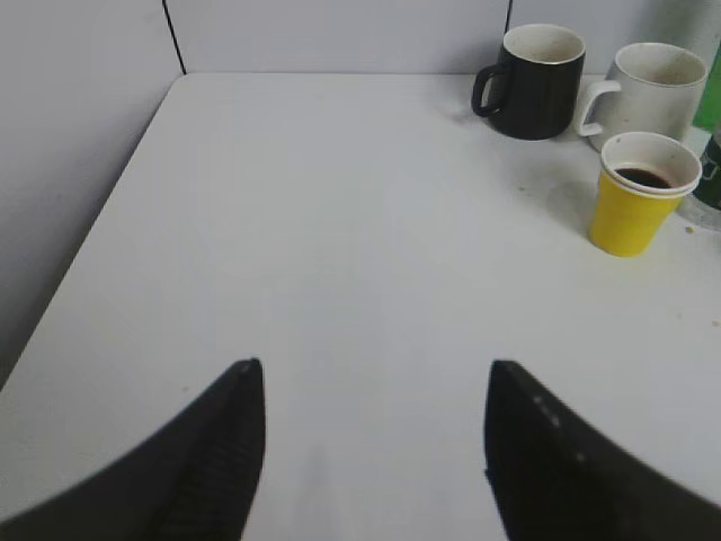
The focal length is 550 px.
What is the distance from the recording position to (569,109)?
1.874ft

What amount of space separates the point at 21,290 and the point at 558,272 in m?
0.48

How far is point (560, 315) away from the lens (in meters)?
0.43

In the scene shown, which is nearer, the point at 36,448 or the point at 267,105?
the point at 36,448

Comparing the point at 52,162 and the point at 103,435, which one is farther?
the point at 52,162

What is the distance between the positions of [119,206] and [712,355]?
0.50 m

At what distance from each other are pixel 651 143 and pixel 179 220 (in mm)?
408

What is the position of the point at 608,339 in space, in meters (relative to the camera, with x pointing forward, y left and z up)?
(0.411, -0.183, -0.065)

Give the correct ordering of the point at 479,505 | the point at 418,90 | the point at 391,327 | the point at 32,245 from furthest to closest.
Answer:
the point at 418,90, the point at 32,245, the point at 391,327, the point at 479,505

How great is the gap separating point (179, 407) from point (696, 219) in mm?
453

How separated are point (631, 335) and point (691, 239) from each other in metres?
0.13

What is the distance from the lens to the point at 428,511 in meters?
0.33

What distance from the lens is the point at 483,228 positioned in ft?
1.62

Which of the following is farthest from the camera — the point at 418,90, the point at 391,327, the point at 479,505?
the point at 418,90

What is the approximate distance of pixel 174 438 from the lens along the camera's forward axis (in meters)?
0.09

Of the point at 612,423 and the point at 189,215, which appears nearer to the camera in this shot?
the point at 612,423

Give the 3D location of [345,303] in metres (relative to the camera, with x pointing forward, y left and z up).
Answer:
(0.437, 0.012, -0.041)

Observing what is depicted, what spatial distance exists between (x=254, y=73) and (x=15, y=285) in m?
0.36

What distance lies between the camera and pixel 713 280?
0.45 m

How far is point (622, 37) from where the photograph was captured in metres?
0.65

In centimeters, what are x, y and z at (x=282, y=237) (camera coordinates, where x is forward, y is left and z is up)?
(49.0, 6.9, 1.3)

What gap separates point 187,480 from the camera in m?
0.08

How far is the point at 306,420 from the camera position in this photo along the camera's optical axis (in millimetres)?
370
